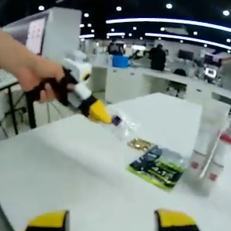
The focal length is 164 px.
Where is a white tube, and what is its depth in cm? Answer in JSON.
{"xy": [206, 138], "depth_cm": 28.2}
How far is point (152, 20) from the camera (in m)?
4.14
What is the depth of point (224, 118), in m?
0.26
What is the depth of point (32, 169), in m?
0.34
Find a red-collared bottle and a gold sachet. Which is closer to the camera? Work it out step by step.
Red-collared bottle: at (221, 152), depth ≈ 25.8 cm
Gold sachet: at (138, 143), depth ≈ 47.2 cm
Comparison: 25.8 < 47.2
Answer: red-collared bottle
